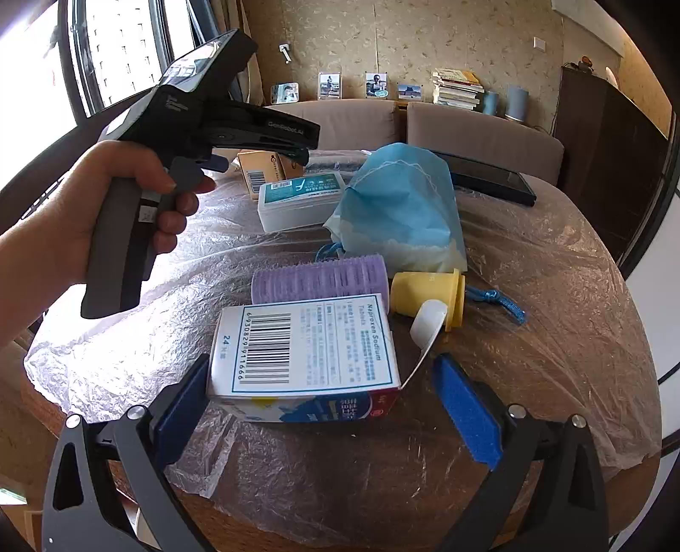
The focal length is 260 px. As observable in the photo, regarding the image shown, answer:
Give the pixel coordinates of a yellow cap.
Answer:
(428, 294)

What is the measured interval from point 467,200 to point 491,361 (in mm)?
177

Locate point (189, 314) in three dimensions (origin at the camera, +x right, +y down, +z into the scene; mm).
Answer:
(-101, 20, 172)

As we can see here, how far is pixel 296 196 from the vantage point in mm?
213

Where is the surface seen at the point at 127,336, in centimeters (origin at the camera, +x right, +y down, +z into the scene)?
(-16.1, 3.9, 16.1)

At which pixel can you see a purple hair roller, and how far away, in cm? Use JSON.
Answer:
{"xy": [319, 276], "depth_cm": 13.1}

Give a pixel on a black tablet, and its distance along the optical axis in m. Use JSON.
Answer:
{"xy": [489, 174], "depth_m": 0.249}

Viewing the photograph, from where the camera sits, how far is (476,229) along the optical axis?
20.4 centimetres

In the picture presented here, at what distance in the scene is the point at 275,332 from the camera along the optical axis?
0.104m

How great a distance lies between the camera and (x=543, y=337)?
0.432ft

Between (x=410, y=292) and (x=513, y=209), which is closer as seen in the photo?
(x=410, y=292)

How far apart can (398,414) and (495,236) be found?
176 millimetres

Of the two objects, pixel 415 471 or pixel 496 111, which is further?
pixel 496 111

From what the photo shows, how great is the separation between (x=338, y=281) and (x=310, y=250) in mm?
82

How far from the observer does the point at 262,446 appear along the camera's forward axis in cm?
11.3

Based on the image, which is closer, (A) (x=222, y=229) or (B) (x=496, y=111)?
(A) (x=222, y=229)

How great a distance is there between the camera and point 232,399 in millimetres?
89

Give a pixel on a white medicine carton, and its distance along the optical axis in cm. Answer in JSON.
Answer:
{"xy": [306, 348], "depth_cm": 9.8}

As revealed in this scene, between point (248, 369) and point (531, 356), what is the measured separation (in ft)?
0.536

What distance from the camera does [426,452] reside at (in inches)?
4.09

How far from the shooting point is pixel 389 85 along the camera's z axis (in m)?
1.110

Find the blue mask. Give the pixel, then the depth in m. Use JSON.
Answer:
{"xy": [400, 212], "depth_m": 0.163}
